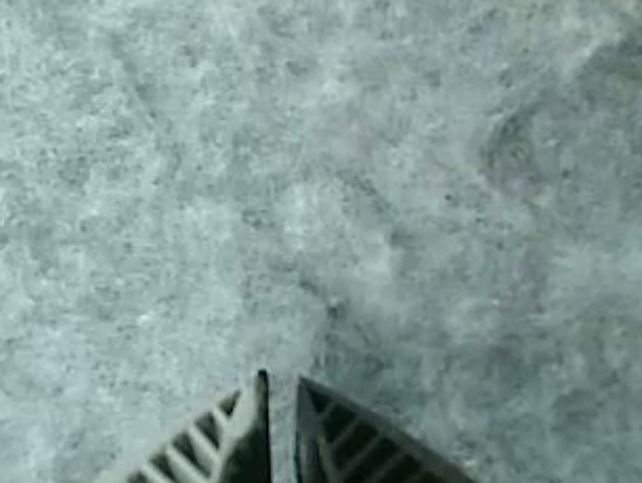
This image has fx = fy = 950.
Input: What's the z-distance of the point at (296, 87) from the camera? (Unit: mm)
Output: 156
Input: Estimate how far from the lens the point at (561, 240) is. (Unit: mm)
Output: 146
Input: dist the point at (223, 89) to the point at (638, 43)? (Unit: mm)
Output: 68
Input: Please report the distance between the lens and the point at (609, 347). (Unit: mm)
Output: 141
Input: What is the depth value of the point at (355, 70)? (Unit: mm)
Output: 156
Input: I'd like to know the distance between the point at (355, 70) and the point at (431, 32). (Unit: mm)
Output: 14
Input: Guess how far the point at (431, 32) is from the lens. (Unit: mm)
Output: 157
